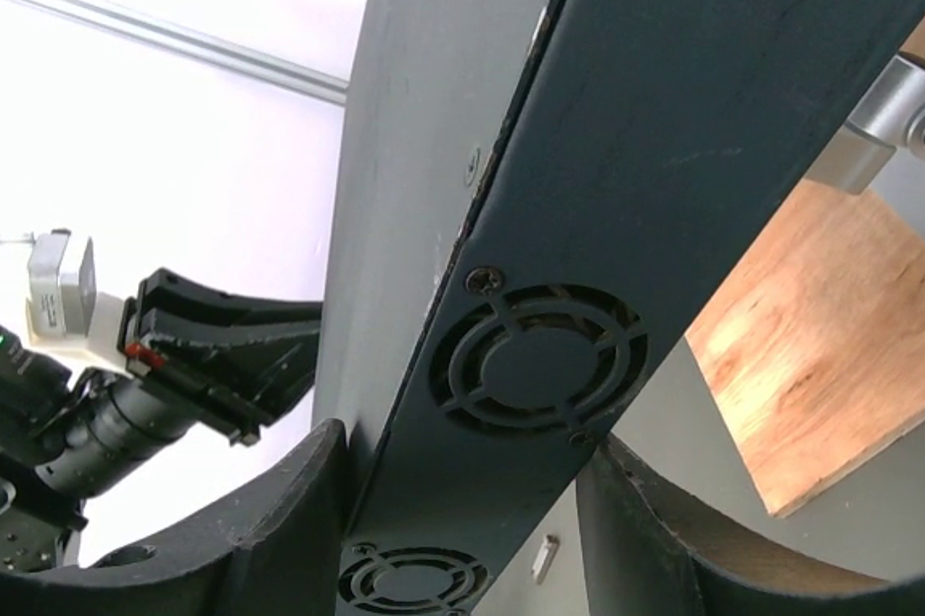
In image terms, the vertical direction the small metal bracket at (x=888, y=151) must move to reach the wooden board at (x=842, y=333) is down.
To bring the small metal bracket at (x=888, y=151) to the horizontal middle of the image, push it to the left.
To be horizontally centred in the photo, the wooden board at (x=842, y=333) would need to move left.
